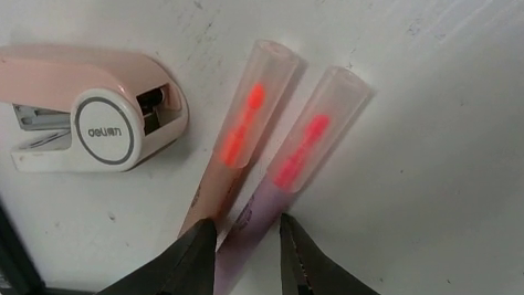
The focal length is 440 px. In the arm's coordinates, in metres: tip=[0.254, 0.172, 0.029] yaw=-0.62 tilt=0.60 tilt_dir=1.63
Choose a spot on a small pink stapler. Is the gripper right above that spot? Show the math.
Small pink stapler: at (112, 106)
Where the gripper would land: (251, 223)
Offset right in the picture ≈ -0.031 m
Offset up in the picture ≈ 0.045 m
Picture right, in the arm's axes = (cos(yaw), sin(yaw)) = (cos(-0.62), sin(-0.62)) = (0.814, -0.581)
Picture up, in the arm's axes = (-sin(yaw), cos(yaw)) = (0.581, 0.814)
Move = offset right * picture right + offset up * picture up = -0.031 * (0.814, -0.581) + 0.045 * (0.581, 0.814) = (0.001, 0.055) m
Target = tip + move = (0.254, 0.172) + (0.001, 0.055) = (0.255, 0.227) m
Length of the move = sqrt(0.001^2 + 0.055^2) = 0.055 m
Lined up (within 0.02 m)? 0.055 >= 0.02, so no
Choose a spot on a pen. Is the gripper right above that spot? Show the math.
Pen: at (341, 93)
Where the gripper would land: (251, 223)
Offset right in the picture ≈ 0.028 m
Offset up in the picture ≈ 0.047 m
Picture right, in the arm's axes = (cos(yaw), sin(yaw)) = (cos(-0.62), sin(-0.62)) = (0.814, -0.581)
Picture up, in the arm's axes = (-sin(yaw), cos(yaw)) = (0.581, 0.814)
Move = offset right * picture right + offset up * picture up = 0.028 * (0.814, -0.581) + 0.047 * (0.581, 0.814) = (0.050, 0.022) m
Target = tip + move = (0.254, 0.172) + (0.050, 0.022) = (0.304, 0.194) m
Length of the move = sqrt(0.050^2 + 0.022^2) = 0.055 m
Lined up (within 0.02 m)? 0.055 >= 0.02, so no
